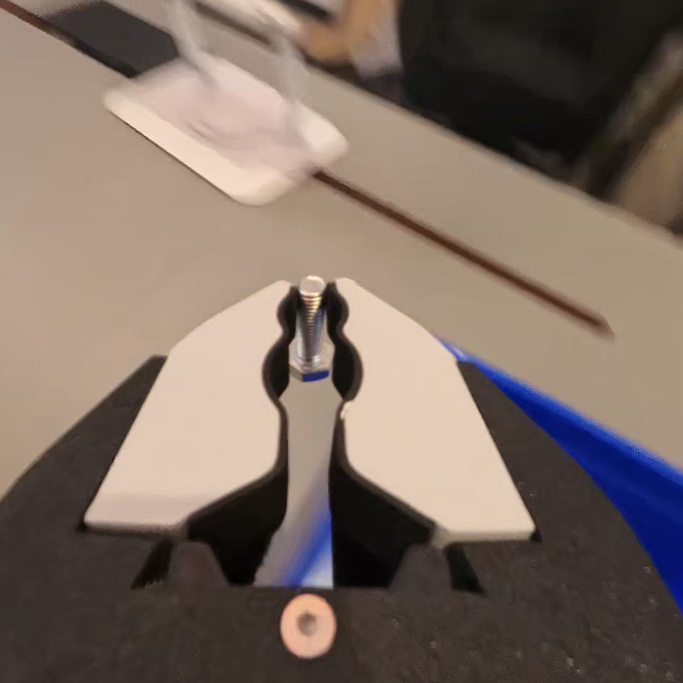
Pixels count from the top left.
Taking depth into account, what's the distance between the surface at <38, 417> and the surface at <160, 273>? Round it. approximately 14 cm
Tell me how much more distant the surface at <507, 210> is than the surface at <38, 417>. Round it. approximately 19 cm
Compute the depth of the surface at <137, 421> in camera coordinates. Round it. approximately 8 cm
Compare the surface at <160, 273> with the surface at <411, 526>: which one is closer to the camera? the surface at <411, 526>
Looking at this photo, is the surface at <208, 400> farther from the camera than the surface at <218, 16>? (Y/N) N
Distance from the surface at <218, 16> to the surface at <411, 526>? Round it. approximately 150 cm
